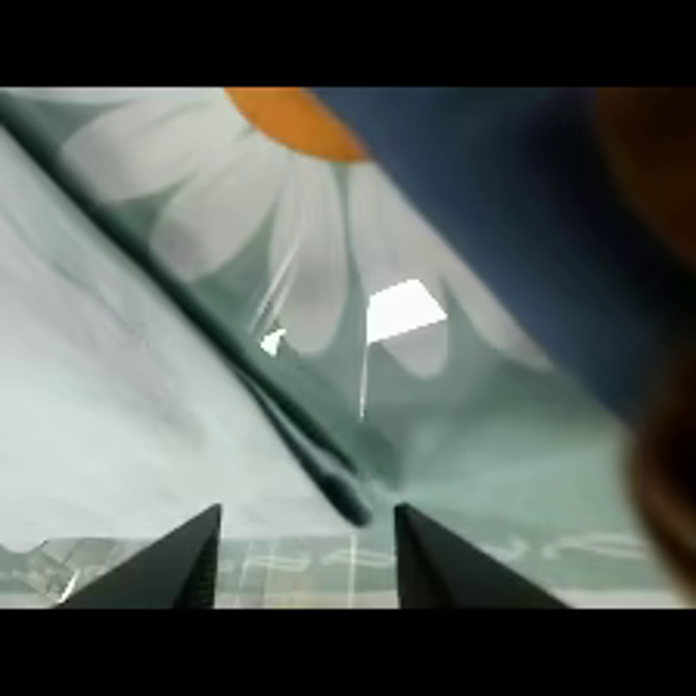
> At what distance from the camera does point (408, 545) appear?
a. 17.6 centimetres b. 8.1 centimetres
a
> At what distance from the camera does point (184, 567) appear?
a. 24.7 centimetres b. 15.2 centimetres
b
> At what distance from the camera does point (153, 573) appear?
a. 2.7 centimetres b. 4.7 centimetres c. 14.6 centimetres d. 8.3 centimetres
c
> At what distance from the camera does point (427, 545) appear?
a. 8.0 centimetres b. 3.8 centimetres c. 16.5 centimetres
c
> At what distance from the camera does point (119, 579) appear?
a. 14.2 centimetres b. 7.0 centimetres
a
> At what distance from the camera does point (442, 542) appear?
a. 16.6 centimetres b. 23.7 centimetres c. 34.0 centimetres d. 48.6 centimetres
a
